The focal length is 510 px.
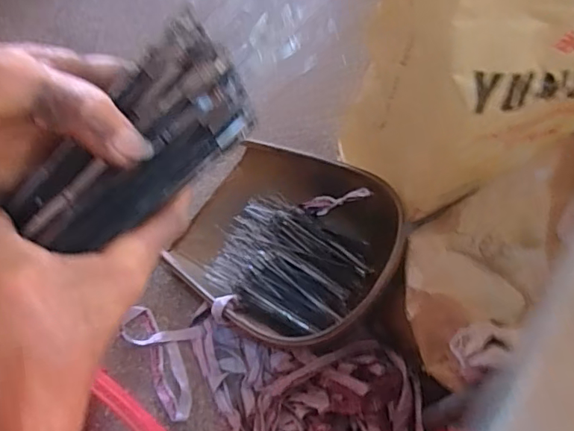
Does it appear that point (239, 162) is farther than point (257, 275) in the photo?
Yes

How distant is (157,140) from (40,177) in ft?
0.193

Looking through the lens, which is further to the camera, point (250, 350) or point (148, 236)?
point (250, 350)

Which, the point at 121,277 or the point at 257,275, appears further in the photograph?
the point at 257,275

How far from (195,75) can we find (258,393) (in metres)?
0.659

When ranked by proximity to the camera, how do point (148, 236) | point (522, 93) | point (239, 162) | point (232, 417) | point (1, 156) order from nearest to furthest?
point (1, 156) < point (148, 236) < point (522, 93) < point (232, 417) < point (239, 162)

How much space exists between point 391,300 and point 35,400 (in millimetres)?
712

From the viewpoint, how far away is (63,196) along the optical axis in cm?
23.4

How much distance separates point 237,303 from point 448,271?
0.336 metres

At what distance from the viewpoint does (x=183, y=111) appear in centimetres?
23.5

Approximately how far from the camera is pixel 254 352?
80.6 cm

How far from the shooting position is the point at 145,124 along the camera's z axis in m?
0.228

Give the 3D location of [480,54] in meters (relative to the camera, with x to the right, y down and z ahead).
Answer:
(0.195, -0.161, 0.522)

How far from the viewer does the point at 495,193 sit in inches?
28.00

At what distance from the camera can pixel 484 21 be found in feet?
1.623

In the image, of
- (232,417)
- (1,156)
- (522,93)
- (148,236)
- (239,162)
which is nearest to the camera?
(1,156)

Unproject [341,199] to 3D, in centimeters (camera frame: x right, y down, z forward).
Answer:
(9.8, -2.8, 91.5)

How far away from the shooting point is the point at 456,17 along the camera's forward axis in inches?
19.31

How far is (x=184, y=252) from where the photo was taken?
0.915 m

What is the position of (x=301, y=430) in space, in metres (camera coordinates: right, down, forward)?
(0.023, 0.336, 0.777)

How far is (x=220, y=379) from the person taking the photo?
2.627ft

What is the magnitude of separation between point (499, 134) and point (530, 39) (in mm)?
141

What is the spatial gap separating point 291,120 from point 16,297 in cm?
90.0
